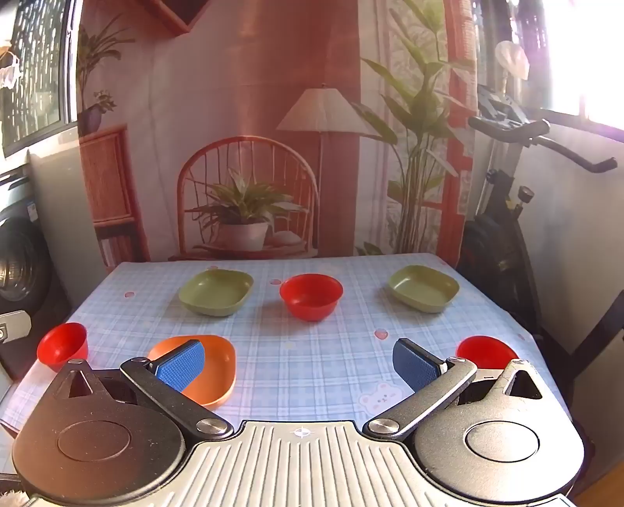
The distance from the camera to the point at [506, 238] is 77.0cm.
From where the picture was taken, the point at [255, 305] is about 58.7cm away.
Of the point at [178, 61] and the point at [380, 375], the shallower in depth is the point at [380, 375].
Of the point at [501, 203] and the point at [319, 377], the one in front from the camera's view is the point at [319, 377].
